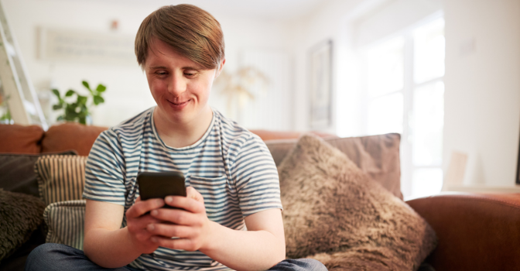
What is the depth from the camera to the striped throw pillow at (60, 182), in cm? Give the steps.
Edges: (34, 171), (84, 171)
Physical size parallel to the image plane ≈ 16.9 cm
Size in the image = 84 − 34 = 50 px
Focal length ≈ 350 px
Distance = focal length × physical size / size in the image = 350 × 16.9 / 50 = 118.3 cm
